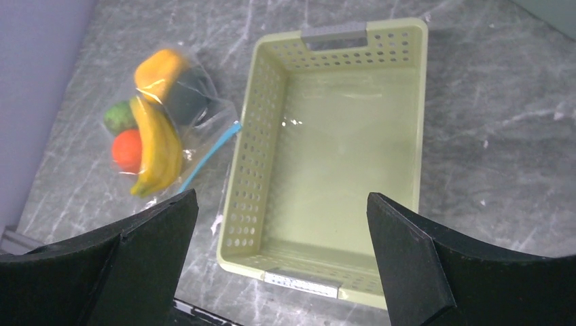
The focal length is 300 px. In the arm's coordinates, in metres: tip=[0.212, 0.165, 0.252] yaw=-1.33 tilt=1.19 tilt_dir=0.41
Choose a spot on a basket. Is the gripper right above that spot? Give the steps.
Basket: at (329, 145)
Going straight down, the gripper lands at: (368, 227)
Gap right in the picture ≈ -0.045 m
Gap up in the picture ≈ 0.111 m
Picture right, in the arm's axes = (cos(yaw), sin(yaw)) = (cos(-1.33), sin(-1.33)) = (0.238, -0.971)
Picture up, in the arm's axes = (-sin(yaw), cos(yaw)) = (0.971, 0.238)
Move = gap right × picture right + gap up × picture up = -0.045 × (0.238, -0.971) + 0.111 × (0.971, 0.238) = (0.097, 0.070) m
Goal = tip + move = (0.212, 0.165) + (0.097, 0.070) = (0.309, 0.235) m
Distance to move = √(0.097² + 0.070²) = 0.120 m
Lined up (within 0.02 m)? 0.120 ≥ 0.02, so no
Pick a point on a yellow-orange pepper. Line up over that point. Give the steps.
Yellow-orange pepper: at (157, 73)
Going straight down, the gripper lands at: (368, 227)
Gap right in the picture ≈ -0.301 m
Gap up in the picture ≈ 0.245 m
Picture right, in the arm's axes = (cos(yaw), sin(yaw)) = (cos(-1.33), sin(-1.33)) = (0.238, -0.971)
Picture up, in the arm's axes = (-sin(yaw), cos(yaw)) = (0.971, 0.238)
Move = gap right × picture right + gap up × picture up = -0.301 × (0.238, -0.971) + 0.245 × (0.971, 0.238) = (0.166, 0.351) m
Goal = tip + move = (0.212, 0.165) + (0.166, 0.351) = (0.378, 0.516) m
Distance to move = √(0.166² + 0.351²) = 0.388 m
Lined up already (within 0.02 m)? 0.388 ≥ 0.02, so no
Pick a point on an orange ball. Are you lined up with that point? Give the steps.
Orange ball: at (126, 145)
Going straight down, the gripper lands at: (368, 227)
Gap right in the picture ≈ -0.350 m
Gap up in the picture ≈ 0.129 m
Picture right, in the arm's axes = (cos(yaw), sin(yaw)) = (cos(-1.33), sin(-1.33)) = (0.238, -0.971)
Picture up, in the arm's axes = (-sin(yaw), cos(yaw)) = (0.971, 0.238)
Move = gap right × picture right + gap up × picture up = -0.350 × (0.238, -0.971) + 0.129 × (0.971, 0.238) = (0.042, 0.371) m
Goal = tip + move = (0.212, 0.165) + (0.042, 0.371) = (0.254, 0.536) m
Distance to move = √(0.042² + 0.371²) = 0.373 m
Lined up (within 0.02 m)? 0.373 ≥ 0.02, so no
